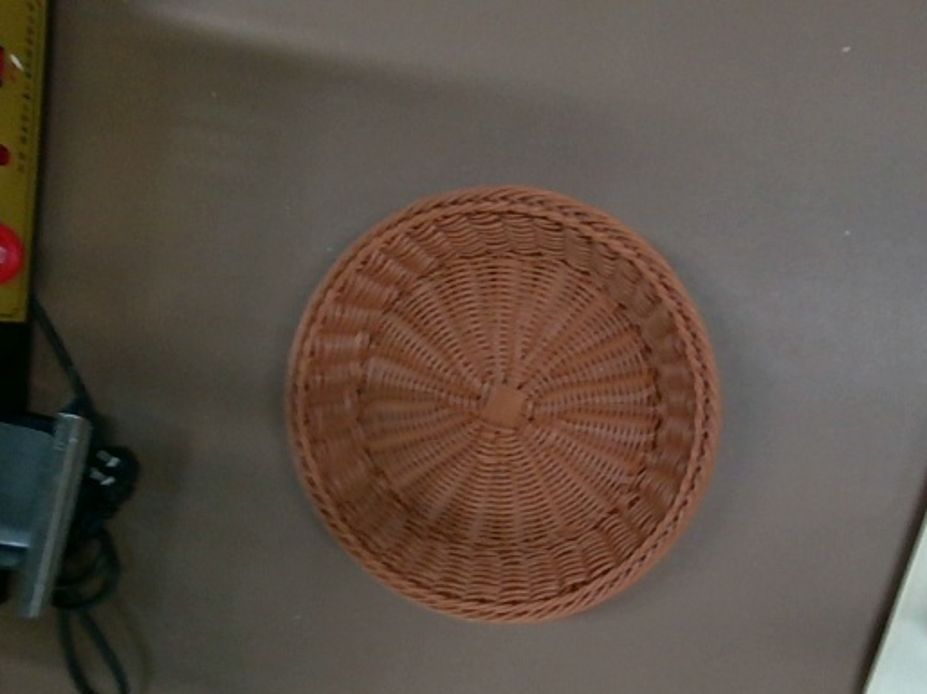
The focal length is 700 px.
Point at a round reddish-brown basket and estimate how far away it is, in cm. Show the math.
Location: (504, 395)
Edges: (504, 188), (504, 620)
Apparent size = 620 - 188 = 432 px
Actual size: about 29.1 cm
Distance from the camera = focal length * actual size / apparent size = 700 * 29.1 / 432 = 47.2 cm
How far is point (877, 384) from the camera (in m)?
0.500
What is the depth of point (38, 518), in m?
0.479
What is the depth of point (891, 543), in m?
0.517
